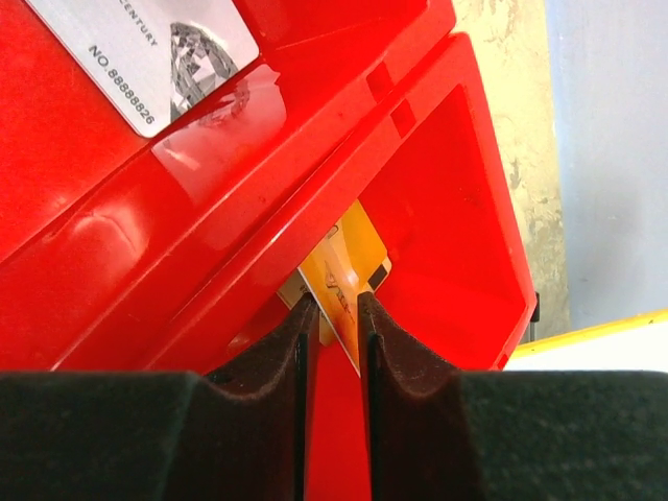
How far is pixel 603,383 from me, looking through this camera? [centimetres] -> 3.4 centimetres, roughly.
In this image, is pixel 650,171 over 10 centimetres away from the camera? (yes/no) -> Yes.
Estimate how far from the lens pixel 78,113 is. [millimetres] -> The depth is 117 millimetres.
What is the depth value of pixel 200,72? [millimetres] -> It's about 138 millimetres away.
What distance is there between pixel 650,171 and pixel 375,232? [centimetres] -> Around 25.9 centimetres, point to point.
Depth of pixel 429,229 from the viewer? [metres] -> 0.165 metres, roughly.
